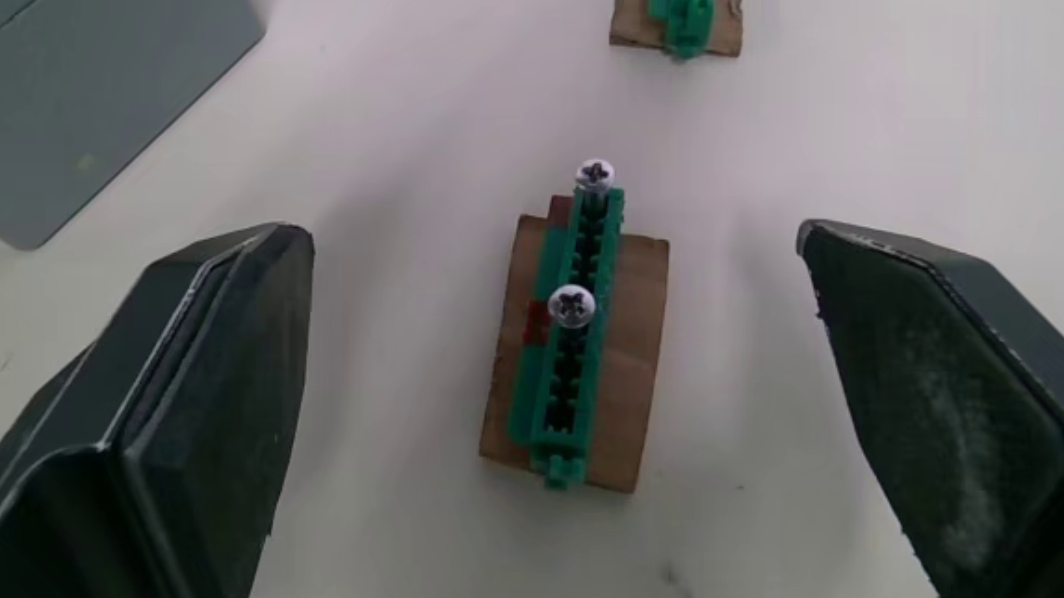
If the photo were read like a map with north at the top, which of the small green terminal block near 678,0 or the green screw block near 554,400 would be further south?
the green screw block

Turn the image upside down: which of the small green terminal block near 678,0 or the green screw block near 554,400 would now appear higher?
the green screw block

